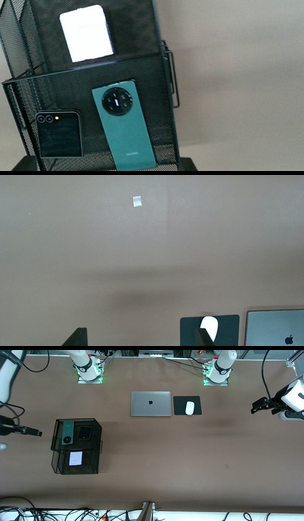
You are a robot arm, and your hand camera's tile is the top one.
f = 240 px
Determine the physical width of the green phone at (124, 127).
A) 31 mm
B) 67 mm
B) 67 mm

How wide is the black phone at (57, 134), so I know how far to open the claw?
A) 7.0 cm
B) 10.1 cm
A) 7.0 cm

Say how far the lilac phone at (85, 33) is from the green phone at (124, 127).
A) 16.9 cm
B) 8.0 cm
A) 16.9 cm

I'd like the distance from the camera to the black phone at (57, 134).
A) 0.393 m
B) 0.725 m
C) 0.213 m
A) 0.393 m

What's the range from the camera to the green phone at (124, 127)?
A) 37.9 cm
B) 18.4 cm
A) 37.9 cm

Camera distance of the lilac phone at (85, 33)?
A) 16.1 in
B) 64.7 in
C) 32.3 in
A) 16.1 in

